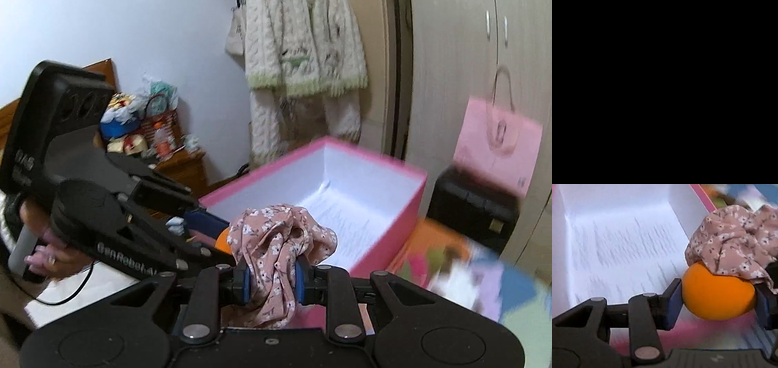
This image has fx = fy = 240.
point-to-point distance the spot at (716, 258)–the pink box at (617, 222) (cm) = 30.4
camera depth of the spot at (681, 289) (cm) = 15.2
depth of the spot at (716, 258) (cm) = 13.9
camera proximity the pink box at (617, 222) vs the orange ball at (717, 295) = orange ball
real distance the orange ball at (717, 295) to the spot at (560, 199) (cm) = 33.5
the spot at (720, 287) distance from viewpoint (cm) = 13.4
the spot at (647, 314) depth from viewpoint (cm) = 9.7
